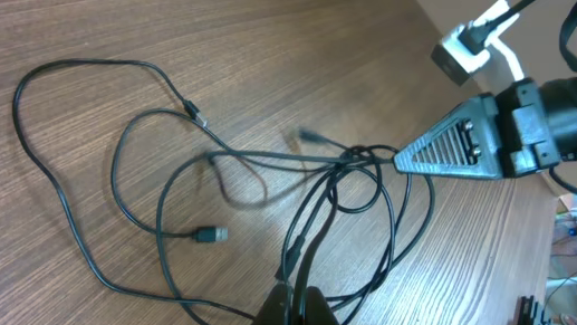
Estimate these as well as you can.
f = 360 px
Query: Which object lies further away from the lens, the point at 376,112 or the point at 73,168?
Result: point at 376,112
Query: Estimate the camera's range to the point at 279,50. In cm, please.
Result: 50.7
Query: In terms of distance to the camera, which is greater: the point at 281,30 or the point at 277,146?
Result: point at 281,30
Query: Based on this photo, what's the distance between the point at 279,50 and the point at 73,168 (cm)?
Result: 30.7
Query: Looking at this photo, what's the depth of the point at 239,199 (cm)?
Result: 37.9
Query: From where this photo was taken, how far away is the point at 64,8 (cm)?
Result: 35.8
Query: Q: distance between the point at 239,199 and the point at 64,8 (cm)?
Result: 25.1
Query: What's the as-the-crow-flies distance from the point at 281,30 to the point at 376,112 (cm)?
Result: 19.2
